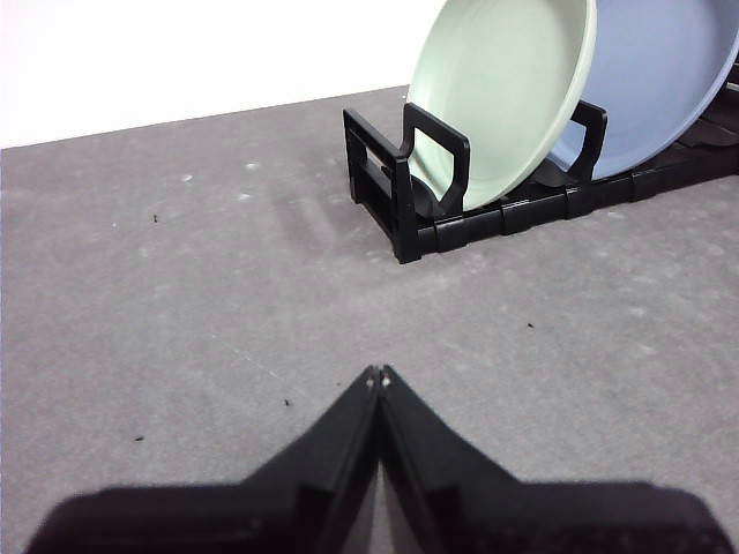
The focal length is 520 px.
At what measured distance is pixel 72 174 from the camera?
542mm

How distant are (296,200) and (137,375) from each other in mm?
218

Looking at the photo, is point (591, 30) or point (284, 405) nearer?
point (284, 405)

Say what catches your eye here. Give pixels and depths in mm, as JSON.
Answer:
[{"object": "blue plate", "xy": [664, 81], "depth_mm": 385}, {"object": "green plate", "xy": [504, 98], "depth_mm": 386}]

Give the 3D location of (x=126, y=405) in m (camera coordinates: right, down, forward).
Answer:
(-0.132, 0.067, 0.277)

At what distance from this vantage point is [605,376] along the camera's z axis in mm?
271

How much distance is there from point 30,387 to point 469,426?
240 millimetres

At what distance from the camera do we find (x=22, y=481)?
9.52 inches

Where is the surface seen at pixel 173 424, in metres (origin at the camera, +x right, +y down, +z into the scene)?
(-0.103, 0.074, 0.265)

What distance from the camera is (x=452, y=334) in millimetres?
306

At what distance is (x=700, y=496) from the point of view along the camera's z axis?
0.700 ft

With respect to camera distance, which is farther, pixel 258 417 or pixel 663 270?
pixel 663 270

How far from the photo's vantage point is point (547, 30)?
1.167 feet

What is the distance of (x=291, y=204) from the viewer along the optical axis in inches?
18.01

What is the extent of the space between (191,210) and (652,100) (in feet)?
1.242

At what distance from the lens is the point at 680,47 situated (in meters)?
0.381

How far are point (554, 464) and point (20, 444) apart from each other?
256mm

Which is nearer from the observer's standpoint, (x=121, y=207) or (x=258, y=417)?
(x=258, y=417)
